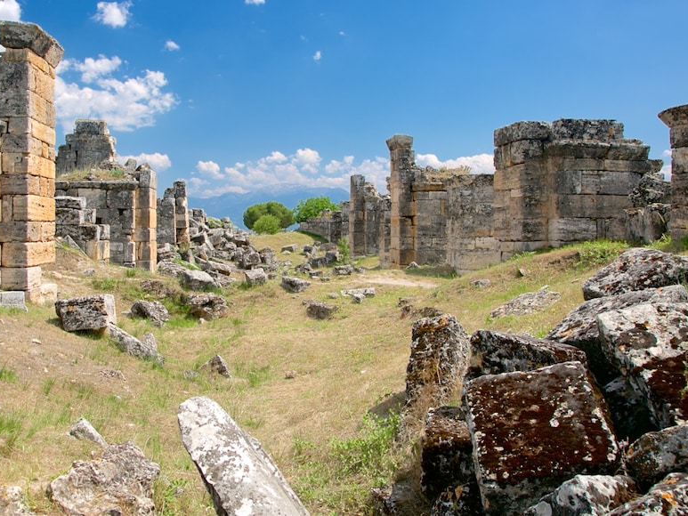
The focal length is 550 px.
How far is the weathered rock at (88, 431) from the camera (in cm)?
485.9
